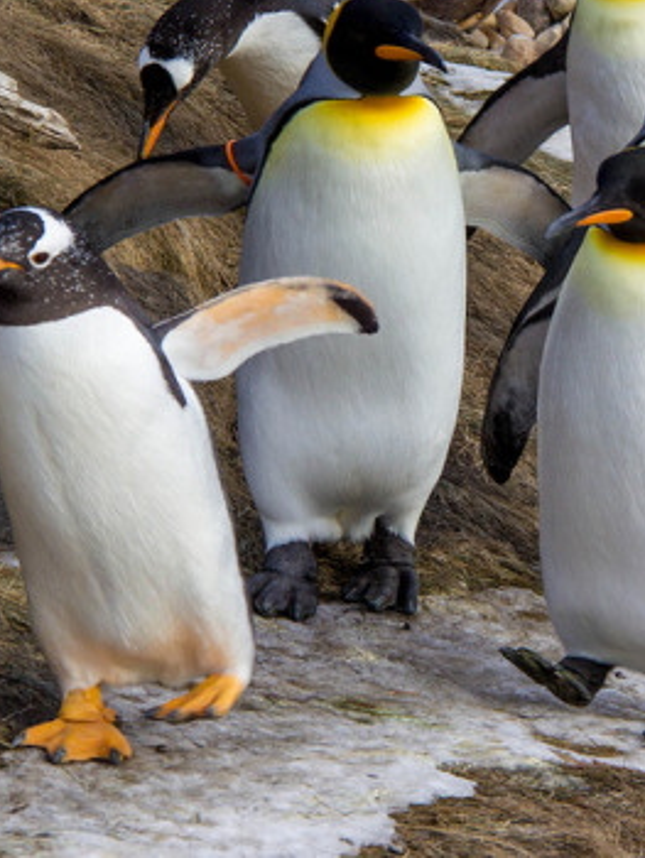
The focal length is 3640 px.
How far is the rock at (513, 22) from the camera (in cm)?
1835.2
